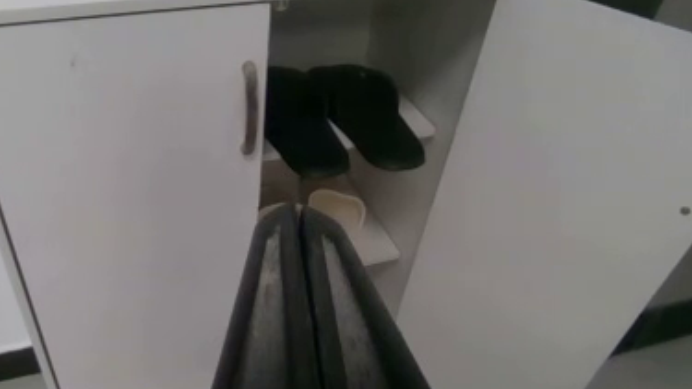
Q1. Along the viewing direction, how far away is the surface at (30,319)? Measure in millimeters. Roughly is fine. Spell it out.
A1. five hundred forty millimetres

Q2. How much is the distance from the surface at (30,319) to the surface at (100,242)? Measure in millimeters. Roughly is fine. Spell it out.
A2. one hundred twelve millimetres

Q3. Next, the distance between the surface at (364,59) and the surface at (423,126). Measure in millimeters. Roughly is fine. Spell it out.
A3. one hundred eighty-five millimetres

